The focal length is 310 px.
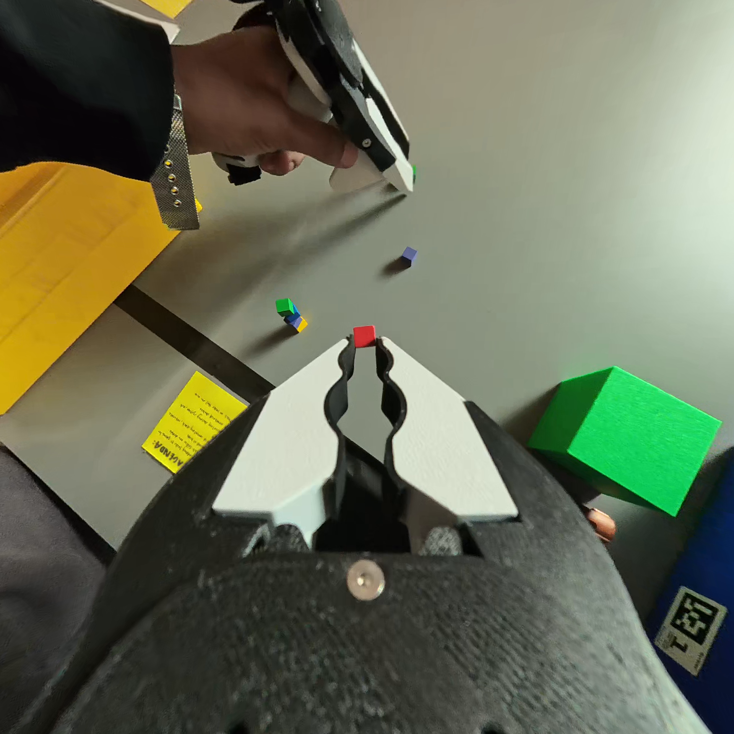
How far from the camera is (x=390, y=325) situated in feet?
0.869

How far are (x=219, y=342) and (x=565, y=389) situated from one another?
28.6 cm

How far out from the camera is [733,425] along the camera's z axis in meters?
0.224

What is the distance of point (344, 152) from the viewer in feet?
0.705

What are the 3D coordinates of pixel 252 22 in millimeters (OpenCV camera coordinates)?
(-66, -199, 178)

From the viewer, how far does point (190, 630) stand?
0.044 meters

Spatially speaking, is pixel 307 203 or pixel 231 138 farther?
pixel 307 203

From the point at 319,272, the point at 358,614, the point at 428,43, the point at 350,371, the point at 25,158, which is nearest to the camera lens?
the point at 358,614

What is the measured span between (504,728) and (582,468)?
7.60 inches

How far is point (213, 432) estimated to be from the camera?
0.261 m

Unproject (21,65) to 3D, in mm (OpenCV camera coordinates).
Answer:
(-145, -126, 129)

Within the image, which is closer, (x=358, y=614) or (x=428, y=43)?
(x=358, y=614)

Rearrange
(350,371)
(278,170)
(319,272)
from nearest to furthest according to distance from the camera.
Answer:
(350,371)
(278,170)
(319,272)

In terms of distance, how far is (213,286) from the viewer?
0.289m

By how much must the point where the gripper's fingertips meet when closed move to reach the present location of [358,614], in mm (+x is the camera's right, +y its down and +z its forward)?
(-1, 51, -107)

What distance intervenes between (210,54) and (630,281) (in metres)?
0.333

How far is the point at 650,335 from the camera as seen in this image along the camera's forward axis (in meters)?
0.242

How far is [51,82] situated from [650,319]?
1.281 ft

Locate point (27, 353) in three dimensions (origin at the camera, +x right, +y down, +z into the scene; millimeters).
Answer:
(-286, -11, 260)

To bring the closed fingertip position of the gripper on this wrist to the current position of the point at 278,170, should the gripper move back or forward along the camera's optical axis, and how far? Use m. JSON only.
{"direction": "forward", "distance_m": 0.088}

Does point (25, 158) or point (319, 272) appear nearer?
point (25, 158)

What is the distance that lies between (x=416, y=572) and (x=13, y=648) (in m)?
0.311

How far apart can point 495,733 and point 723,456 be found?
0.302 m

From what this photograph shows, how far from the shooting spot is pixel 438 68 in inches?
12.28

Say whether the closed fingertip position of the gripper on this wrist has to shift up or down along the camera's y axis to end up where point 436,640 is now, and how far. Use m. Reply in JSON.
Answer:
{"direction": "down", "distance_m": 0.053}

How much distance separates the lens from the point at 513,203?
27.6 cm

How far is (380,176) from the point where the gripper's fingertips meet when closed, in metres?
0.168
